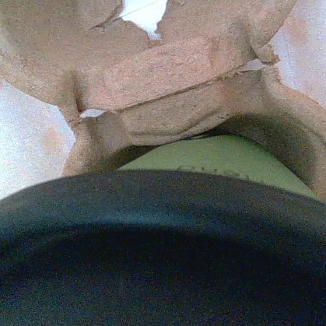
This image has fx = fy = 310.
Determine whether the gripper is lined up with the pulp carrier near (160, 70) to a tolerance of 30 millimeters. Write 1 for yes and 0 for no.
0
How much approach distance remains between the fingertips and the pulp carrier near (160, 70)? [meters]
Close to 0.025 meters.
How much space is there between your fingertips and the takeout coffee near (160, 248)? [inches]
Approximately 1.7 inches.
